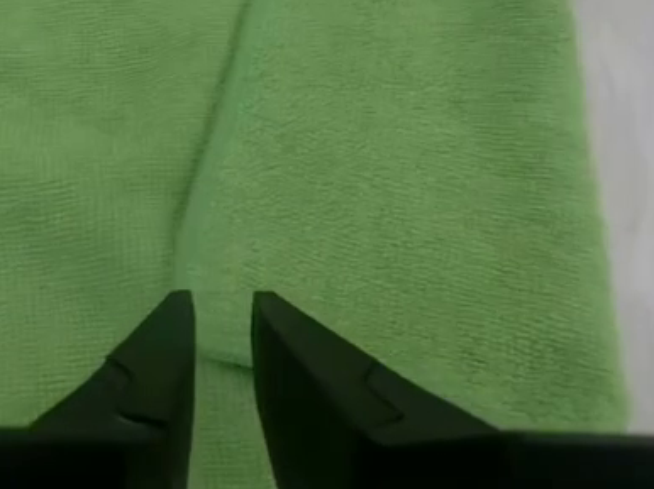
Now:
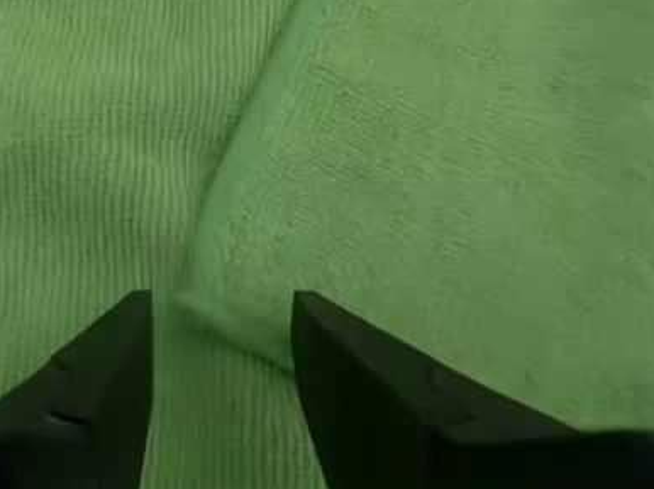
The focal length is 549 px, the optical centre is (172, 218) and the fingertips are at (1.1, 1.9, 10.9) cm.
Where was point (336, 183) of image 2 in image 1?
[287, 210]
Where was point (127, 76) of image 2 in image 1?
[94, 138]
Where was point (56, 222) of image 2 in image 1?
[53, 267]
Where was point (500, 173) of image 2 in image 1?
[423, 181]
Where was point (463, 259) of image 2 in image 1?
[401, 259]
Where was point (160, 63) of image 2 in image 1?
[120, 124]
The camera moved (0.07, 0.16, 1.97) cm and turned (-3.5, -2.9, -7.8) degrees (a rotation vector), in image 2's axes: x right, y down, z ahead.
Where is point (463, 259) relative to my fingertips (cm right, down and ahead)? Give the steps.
Same point in image 1: (401, 259)
Lens distortion: small
Without the rotation = (401, 259) rotated by (3.5, 2.9, 7.8) degrees = (428, 259)
Disparity in x = 428 − 463 = -35 px
Pixels from centre = 428 − 172 = 256 px
Depth = (focal length × move right − pixels from centre × move ahead) / disparity = (549 × 0.07 − 256 × 1.97) / (-35) = (38.43 − 504.32) / (-35) = -465.89 / (-35) = 13.3 cm
Right of the camera = (x − centre x) × depth / focal length = (463 − 172) × 13.3 / 549 = 7.0 cm
Down from the camera = (y − centre y) × depth / focal length = (259 − 218) × 13.3 / 549 = 1.0 cm
From the fingertips = (right, down, depth) − fingertips = (7.0, 1.0, 13.3) − (1.1, 1.9, 10.9) = (5.9, -0.9, 2.4) cm
Between the fingers? no
